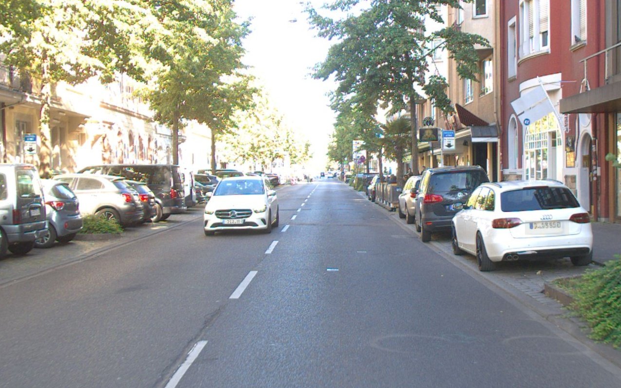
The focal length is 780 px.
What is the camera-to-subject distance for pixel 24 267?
1450 centimetres

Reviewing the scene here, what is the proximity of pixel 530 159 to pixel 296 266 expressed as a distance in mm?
17216

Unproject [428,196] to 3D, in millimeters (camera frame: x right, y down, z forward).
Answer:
(2801, 65, 18510)

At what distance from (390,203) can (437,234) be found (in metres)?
13.4

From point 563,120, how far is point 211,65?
20.2m

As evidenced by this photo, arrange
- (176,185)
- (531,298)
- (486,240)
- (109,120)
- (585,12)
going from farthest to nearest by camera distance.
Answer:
(109,120) > (176,185) > (585,12) > (486,240) > (531,298)

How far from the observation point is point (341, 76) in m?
32.5

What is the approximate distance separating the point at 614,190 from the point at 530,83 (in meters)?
6.71

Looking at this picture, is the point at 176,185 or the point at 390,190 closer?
the point at 176,185

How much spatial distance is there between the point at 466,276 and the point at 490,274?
1.45 feet

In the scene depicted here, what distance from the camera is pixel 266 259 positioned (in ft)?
47.8

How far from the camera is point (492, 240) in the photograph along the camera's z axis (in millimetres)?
12353

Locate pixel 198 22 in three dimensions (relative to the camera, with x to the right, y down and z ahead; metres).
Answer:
(-3.14, -4.64, 22.28)

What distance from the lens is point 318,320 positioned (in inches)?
328

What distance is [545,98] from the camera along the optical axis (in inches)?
925

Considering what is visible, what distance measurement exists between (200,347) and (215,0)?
634 inches

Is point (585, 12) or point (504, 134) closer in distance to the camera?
point (585, 12)

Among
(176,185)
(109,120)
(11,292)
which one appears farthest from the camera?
(109,120)

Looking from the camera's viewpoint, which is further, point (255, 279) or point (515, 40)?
point (515, 40)

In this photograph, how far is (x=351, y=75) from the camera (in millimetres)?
29572

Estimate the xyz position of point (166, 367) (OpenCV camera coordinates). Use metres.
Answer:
(-1.18, 1.36, 6.56)

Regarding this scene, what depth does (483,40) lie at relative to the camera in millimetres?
33905

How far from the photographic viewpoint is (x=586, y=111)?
73.6 ft
